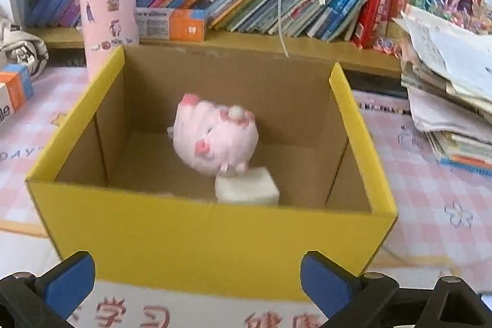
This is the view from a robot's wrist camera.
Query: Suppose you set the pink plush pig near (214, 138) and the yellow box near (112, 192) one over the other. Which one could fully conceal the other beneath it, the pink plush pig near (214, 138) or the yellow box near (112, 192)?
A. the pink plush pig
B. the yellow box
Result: B. the yellow box
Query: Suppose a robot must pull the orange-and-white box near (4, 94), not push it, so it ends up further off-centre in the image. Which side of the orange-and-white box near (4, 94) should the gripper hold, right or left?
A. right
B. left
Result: B. left
